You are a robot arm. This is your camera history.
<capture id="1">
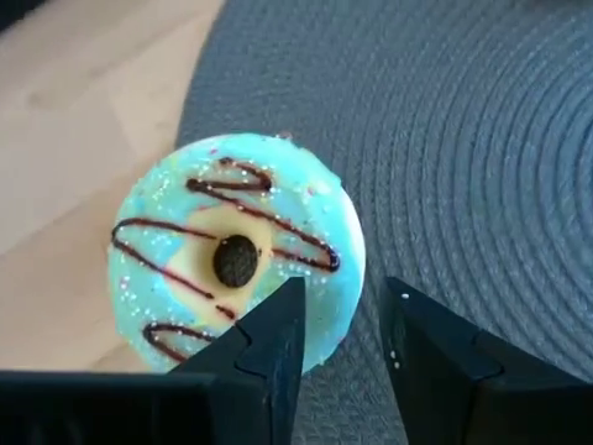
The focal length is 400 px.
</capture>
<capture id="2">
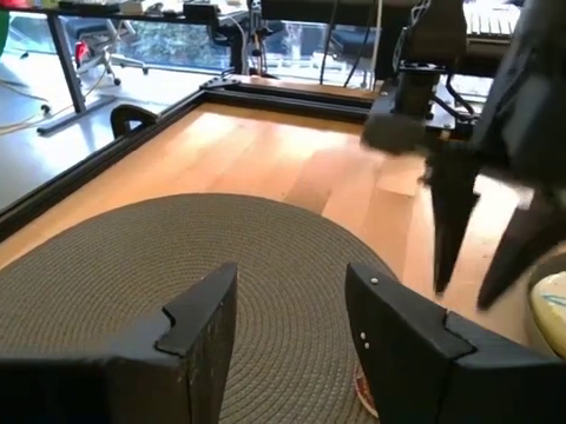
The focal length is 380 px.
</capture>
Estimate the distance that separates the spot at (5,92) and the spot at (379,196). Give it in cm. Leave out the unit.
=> 461.9
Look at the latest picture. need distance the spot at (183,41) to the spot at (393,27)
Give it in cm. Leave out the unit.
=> 328.6
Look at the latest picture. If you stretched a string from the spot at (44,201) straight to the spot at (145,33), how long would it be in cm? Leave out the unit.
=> 389.3
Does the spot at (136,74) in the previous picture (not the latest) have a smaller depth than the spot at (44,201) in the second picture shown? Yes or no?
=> Yes.
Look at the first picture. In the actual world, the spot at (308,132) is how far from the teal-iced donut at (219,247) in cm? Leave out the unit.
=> 5.3
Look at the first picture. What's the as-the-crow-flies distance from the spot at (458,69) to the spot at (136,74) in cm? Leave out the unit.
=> 12.6
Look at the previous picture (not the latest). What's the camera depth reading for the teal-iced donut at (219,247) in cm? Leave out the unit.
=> 13.3
